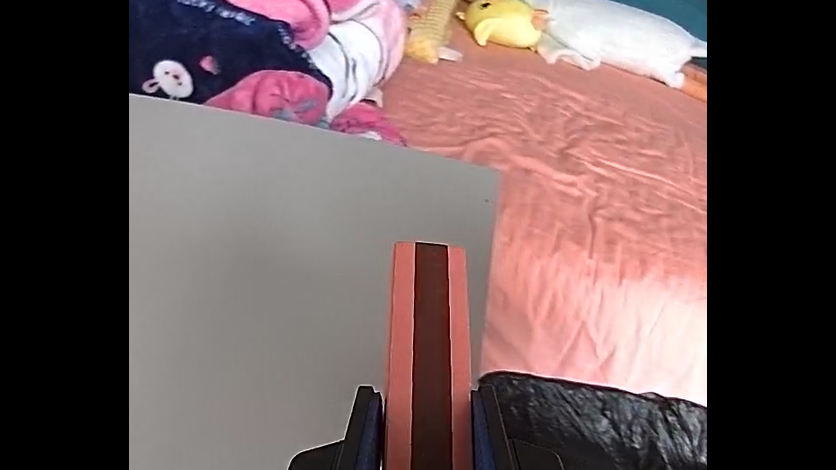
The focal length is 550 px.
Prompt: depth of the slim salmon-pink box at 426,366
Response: Approx. 0.117 m.

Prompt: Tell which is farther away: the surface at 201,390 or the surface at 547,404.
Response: The surface at 547,404.

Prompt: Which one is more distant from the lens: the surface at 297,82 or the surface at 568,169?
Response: The surface at 568,169.

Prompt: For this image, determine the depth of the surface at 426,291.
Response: Approx. 0.129 m.

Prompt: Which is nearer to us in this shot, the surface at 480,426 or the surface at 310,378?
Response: The surface at 480,426.

